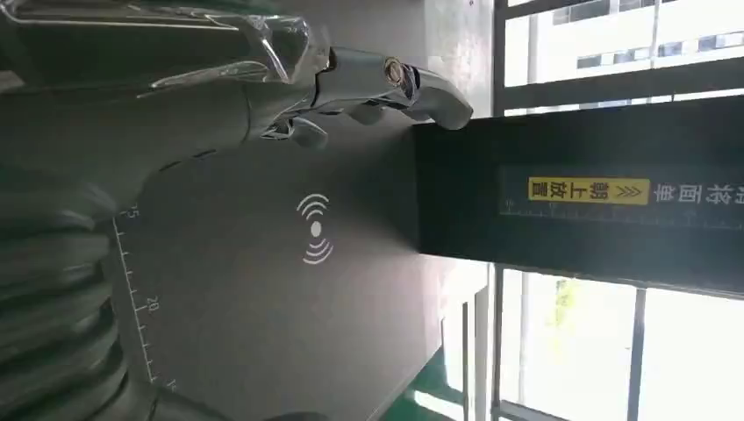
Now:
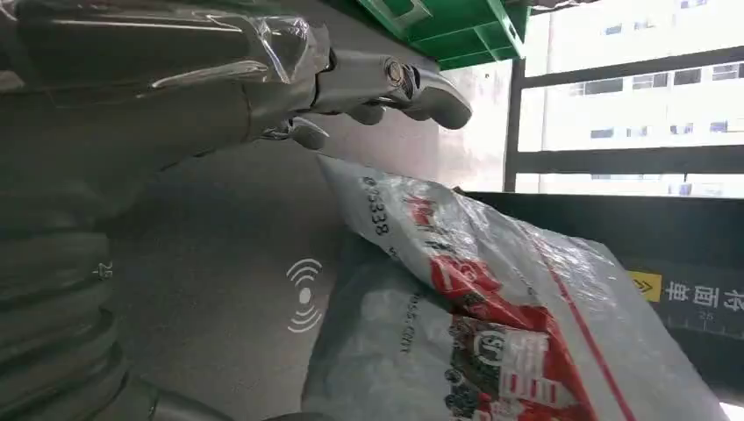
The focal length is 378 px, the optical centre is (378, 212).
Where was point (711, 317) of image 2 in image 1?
[695, 212]
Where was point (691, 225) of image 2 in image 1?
[677, 128]
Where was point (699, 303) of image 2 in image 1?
[684, 201]
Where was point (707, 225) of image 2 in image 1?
[692, 126]
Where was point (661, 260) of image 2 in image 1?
[649, 164]
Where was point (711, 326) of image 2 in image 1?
[694, 221]
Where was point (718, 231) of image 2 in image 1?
[701, 130]
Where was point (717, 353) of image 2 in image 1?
[699, 244]
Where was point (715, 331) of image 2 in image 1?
[698, 224]
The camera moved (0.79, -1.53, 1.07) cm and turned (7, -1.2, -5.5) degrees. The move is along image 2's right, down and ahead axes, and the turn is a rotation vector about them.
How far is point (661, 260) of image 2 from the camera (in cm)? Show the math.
Match in image 1: (649, 164)
Lens distortion: small
With the camera's turn undone = (649, 164) rotated by (-7, 1.2, 5.5) degrees = (661, 237)
Shift in y = 237 - 260 = -23 px
Pixels from centre = 237 - 212 = 25 px
Depth = (focal length · move down - pixels from centre · move ahead) / shift = (378 · (-1.53) - 25 · 1.07) / (-23) = (-578.34 - 26.75) / (-23) = -605.09 / (-23) = 26.3 cm
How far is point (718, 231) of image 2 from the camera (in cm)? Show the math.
Match in image 1: (701, 130)
Lens distortion: small
With the camera's turn undone = (701, 130) rotated by (-7, 1.2, 5.5) degrees = (715, 208)
Shift in y = 208 - 231 = -23 px
Pixels from centre = 208 - 212 = -4 px
Depth = (focal length · move down - pixels from centre · move ahead) / shift = (378 · (-1.53) - (-4) · 1.07) / (-23) = (-578.34 - (-4.28)) / (-23) = -574.06 / (-23) = 25.0 cm
